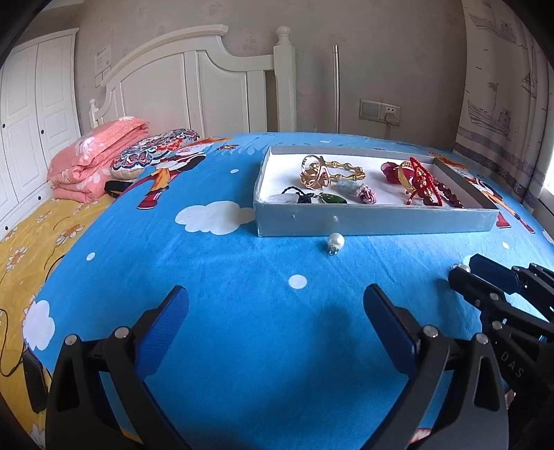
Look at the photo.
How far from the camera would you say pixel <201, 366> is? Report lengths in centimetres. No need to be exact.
9 cm or so.

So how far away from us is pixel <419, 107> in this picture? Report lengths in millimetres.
Pixel <419, 107> sits about 623 mm away.

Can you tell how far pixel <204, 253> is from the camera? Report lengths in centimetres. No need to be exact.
Pixel <204, 253> sits about 17 cm away.

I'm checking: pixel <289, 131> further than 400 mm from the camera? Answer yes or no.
yes

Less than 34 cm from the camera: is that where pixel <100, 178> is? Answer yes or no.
no

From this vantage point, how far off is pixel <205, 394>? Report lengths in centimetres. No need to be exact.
I'd say 8 cm.

